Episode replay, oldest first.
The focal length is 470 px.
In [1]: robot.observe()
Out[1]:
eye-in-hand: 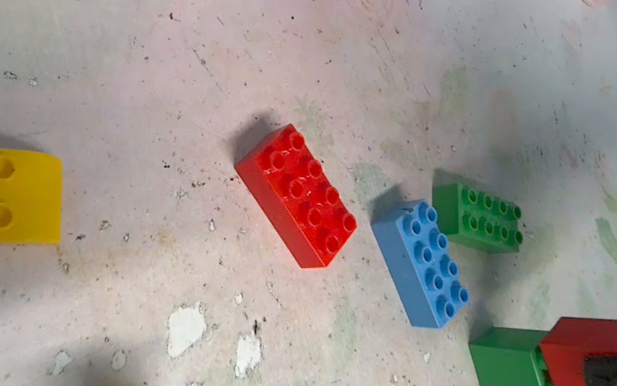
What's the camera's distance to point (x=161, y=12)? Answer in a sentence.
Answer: The camera is separated from point (x=161, y=12) by 22.2 centimeters.
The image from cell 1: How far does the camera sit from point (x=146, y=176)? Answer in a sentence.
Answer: Looking through the camera, point (x=146, y=176) is about 20.6 centimeters away.
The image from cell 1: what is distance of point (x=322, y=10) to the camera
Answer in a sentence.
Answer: The z-distance from the camera to point (x=322, y=10) is 29.5 centimeters.
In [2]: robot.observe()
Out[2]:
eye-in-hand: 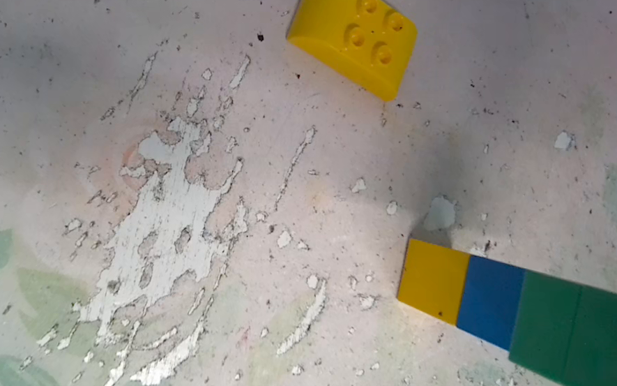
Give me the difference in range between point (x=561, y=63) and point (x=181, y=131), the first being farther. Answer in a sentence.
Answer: Taking point (x=181, y=131) as the reference, point (x=561, y=63) is farther away by 11.2 centimeters.
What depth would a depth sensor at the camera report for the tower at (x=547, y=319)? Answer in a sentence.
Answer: Measured from the camera, the tower at (x=547, y=319) is 18.2 centimeters away.
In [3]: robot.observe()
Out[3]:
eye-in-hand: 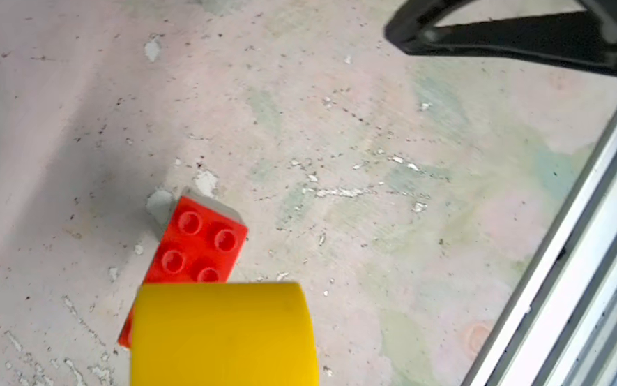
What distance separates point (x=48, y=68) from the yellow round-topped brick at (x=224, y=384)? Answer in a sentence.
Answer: The distance from point (x=48, y=68) to the yellow round-topped brick at (x=224, y=384) is 28.6 centimeters.
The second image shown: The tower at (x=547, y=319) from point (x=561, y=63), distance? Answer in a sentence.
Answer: distance from the tower at (x=547, y=319) to point (x=561, y=63) is roughly 18.6 centimeters
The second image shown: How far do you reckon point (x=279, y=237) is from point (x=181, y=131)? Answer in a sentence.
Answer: Taking depth into account, point (x=279, y=237) and point (x=181, y=131) are 6.7 centimeters apart.
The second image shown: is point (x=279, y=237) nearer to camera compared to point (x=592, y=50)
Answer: Yep
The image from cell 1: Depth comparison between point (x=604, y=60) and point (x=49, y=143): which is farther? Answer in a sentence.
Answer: Out of point (x=604, y=60) and point (x=49, y=143), the one further from the camera is point (x=604, y=60).
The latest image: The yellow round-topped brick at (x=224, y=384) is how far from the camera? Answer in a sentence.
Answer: The estimated depth of the yellow round-topped brick at (x=224, y=384) from the camera is 7.8 centimeters.
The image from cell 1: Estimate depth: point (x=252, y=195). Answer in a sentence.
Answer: Seen from the camera, point (x=252, y=195) lies at a depth of 24.2 centimeters.
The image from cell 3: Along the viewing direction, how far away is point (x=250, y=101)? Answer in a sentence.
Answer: From where the picture was taken, point (x=250, y=101) is about 31.9 centimeters away.
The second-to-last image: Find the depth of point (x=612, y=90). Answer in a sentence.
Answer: Point (x=612, y=90) has a depth from the camera of 33.4 centimeters.
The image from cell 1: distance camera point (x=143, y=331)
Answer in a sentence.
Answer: Point (x=143, y=331) sits 19.7 centimeters from the camera.
